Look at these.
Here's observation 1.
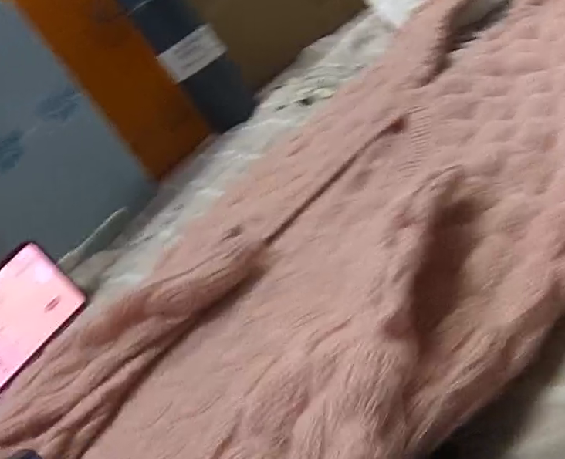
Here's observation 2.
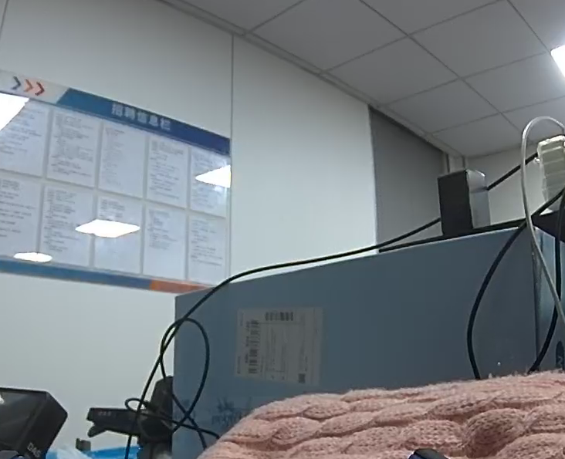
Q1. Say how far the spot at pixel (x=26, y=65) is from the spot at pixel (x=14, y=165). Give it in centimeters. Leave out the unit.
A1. 44.5

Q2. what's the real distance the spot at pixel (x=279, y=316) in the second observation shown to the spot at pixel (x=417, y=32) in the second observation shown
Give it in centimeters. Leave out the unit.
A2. 274.7

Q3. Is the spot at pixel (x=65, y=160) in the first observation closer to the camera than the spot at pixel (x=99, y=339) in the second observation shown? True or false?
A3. true

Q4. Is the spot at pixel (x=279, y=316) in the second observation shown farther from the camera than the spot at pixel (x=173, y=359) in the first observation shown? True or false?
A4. true

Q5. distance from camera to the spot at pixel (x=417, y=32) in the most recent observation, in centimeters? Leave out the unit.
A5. 294.3

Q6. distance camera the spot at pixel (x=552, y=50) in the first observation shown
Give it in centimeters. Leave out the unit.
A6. 28.3

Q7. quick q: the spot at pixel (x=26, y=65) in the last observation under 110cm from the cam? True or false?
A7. false

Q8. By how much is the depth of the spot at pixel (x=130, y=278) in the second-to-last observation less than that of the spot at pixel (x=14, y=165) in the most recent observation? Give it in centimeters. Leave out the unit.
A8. 161.4

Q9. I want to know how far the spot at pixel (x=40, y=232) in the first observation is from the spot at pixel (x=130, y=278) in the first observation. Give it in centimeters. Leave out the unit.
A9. 13.1

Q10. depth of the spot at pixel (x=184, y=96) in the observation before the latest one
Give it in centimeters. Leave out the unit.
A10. 66.3

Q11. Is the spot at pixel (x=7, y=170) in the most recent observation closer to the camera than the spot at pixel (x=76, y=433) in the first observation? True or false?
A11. false

